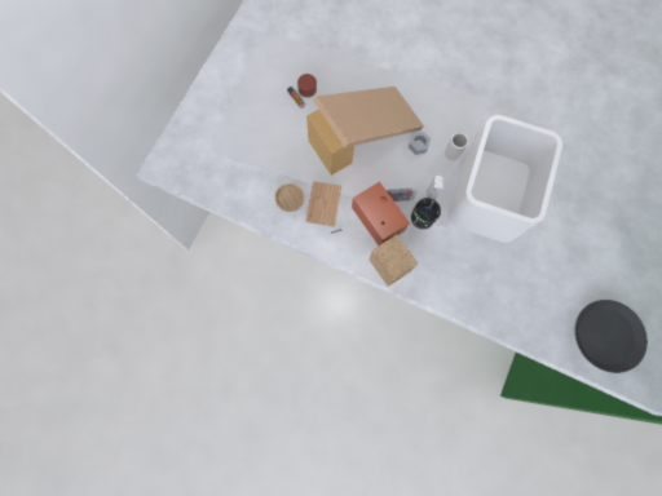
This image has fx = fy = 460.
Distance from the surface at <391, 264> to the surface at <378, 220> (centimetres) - 9.2 centimeters
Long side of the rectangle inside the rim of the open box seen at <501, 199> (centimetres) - 16.4 centimeters
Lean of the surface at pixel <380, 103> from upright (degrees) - 59 deg
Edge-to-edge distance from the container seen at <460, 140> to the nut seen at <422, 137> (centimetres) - 3.5 centimeters
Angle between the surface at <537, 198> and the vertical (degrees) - 0 deg
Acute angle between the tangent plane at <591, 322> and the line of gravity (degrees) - 89 deg
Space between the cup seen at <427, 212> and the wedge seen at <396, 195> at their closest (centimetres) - 1.6 centimeters
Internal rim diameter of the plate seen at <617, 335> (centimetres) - 13.0 centimeters
